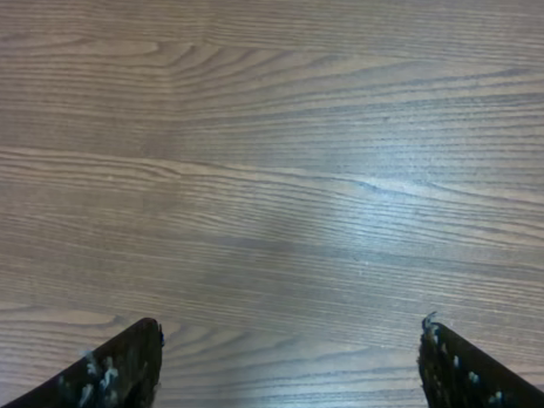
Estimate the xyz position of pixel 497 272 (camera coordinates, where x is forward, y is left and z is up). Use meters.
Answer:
(0.349, -0.216, -0.066)

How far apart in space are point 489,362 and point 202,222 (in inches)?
13.36

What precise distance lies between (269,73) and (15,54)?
0.917ft

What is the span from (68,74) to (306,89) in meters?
0.256

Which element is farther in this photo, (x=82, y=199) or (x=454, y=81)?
(x=82, y=199)

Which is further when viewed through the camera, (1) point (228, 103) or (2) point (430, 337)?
(1) point (228, 103)

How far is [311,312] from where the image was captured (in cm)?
37.0

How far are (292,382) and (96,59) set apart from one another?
15.39 inches

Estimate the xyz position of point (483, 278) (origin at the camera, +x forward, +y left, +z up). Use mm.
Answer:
(351, -202, -71)

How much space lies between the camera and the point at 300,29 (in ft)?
1.278

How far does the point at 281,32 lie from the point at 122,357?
0.379 m

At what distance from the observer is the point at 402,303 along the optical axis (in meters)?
0.359

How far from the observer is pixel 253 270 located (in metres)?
0.379

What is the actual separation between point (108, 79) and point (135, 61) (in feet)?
0.112

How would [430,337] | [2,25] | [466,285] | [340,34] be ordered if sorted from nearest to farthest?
[430,337]
[466,285]
[340,34]
[2,25]

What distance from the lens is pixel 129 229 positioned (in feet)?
1.308

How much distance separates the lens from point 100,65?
415mm

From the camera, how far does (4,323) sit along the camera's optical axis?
1.345 ft

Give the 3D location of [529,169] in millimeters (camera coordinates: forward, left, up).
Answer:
(351, -249, 33)

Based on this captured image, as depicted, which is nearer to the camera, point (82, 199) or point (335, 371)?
point (335, 371)

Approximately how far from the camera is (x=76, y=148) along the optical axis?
41.2 centimetres

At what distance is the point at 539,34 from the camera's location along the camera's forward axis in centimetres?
35.8

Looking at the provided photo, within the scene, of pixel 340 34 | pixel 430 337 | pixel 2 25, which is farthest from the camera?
pixel 2 25
